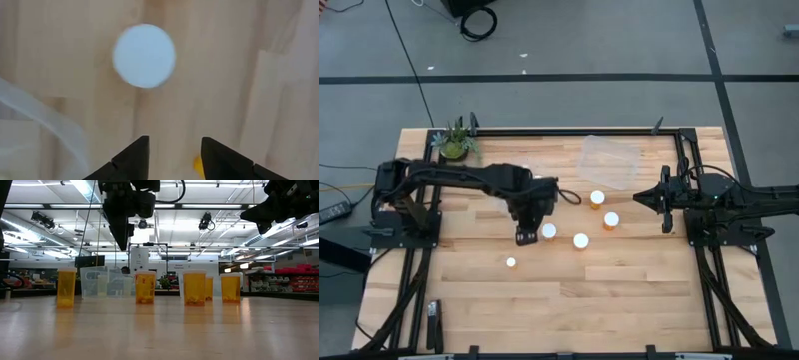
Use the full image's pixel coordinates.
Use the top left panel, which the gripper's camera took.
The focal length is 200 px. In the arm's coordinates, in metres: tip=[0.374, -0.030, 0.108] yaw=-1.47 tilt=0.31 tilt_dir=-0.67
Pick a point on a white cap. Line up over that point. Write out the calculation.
White cap: pixel (145, 55)
Where the gripper would land: (146, 116)
Error right in the picture ≈ -0.010 m
Error up in the picture ≈ 0.055 m
Picture right, in the arm's axes = (cos(yaw), sin(yaw)) = (cos(-1.47), sin(-1.47)) = (0.101, -0.995)
Picture up, in the arm's axes = (-sin(yaw), cos(yaw)) = (0.995, 0.101)
Move = error right · picture right + error up · picture up = -0.010 · (0.101, -0.995) + 0.055 · (0.995, 0.101) = (0.054, 0.016) m
Goal = tip + move = (0.374, -0.030) + (0.054, 0.016) = (0.428, -0.014) m
Distance to move = √(0.054² + 0.016²) = 0.056 m
Lined up before the move (within 0.02 m)? 0.056 ≥ 0.02, so no
